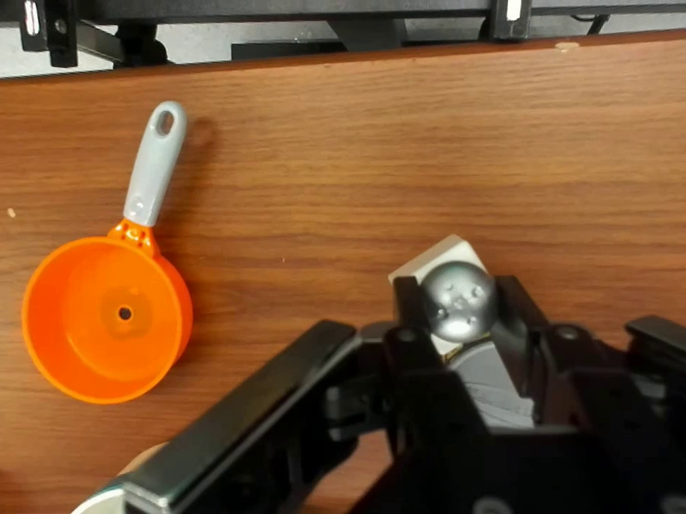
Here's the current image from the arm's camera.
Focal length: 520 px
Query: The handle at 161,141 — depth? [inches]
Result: 10.2 inches.
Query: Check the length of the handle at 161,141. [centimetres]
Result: 6.5 centimetres.
